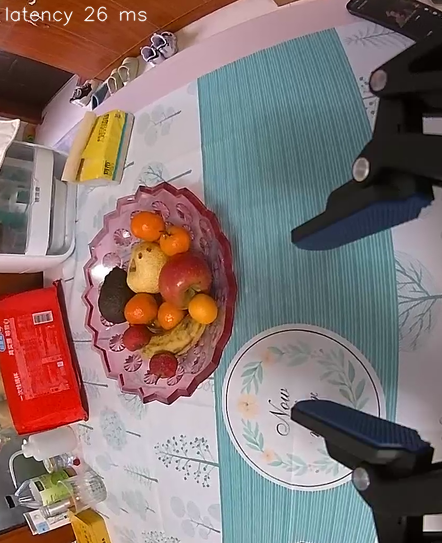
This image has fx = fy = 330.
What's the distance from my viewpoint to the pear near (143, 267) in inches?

about 15.8 in

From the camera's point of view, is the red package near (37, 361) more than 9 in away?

yes

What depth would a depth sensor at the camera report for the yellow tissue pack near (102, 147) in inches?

about 19.7 in

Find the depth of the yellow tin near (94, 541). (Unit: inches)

about 20.0 in

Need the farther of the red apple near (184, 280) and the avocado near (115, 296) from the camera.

the avocado

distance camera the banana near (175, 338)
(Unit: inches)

about 15.1 in

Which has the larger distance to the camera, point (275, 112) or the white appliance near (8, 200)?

the white appliance near (8, 200)

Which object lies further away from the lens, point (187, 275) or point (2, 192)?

point (2, 192)

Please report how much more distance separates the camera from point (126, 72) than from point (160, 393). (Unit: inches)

about 55.2 in

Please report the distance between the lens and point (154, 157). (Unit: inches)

about 19.5 in

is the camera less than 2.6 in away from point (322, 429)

no

